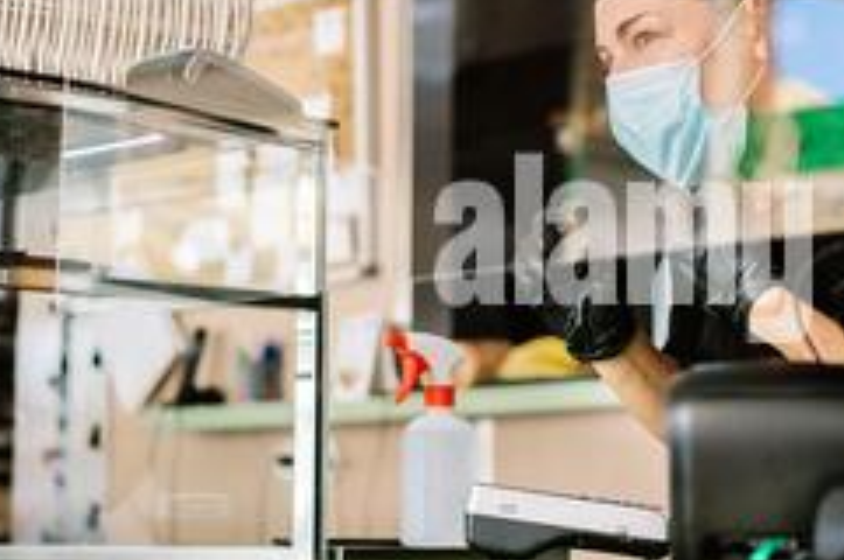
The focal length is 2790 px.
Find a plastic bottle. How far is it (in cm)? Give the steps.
Pixel: (432, 446)
Opposite edges: (425, 334), (439, 547)
Size in pixels = sqrt((439 - 425)^2 + (547 - 334)^2) = 213 px
Physical size ≈ 23.0 cm
Distance from the camera = focal length * physical size / size in pixels = 2790 * 23.0 / 213 = 301.3 cm
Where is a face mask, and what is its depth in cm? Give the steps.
Pixel: (677, 120)
Opposite edges: (611, 78), (737, 162)
Size in pixels = sqrt((737 - 611)^2 + (162 - 78)^2) = 151 px
Physical size ≈ 15.8 cm
Distance from the camera = focal length * physical size / size in pixels = 2790 * 15.8 / 151 = 291.9 cm
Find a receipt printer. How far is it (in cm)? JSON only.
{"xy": [765, 453], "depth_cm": 199.1}
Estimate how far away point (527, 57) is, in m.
3.70
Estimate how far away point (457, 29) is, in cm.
381.6
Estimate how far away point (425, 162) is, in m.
3.80
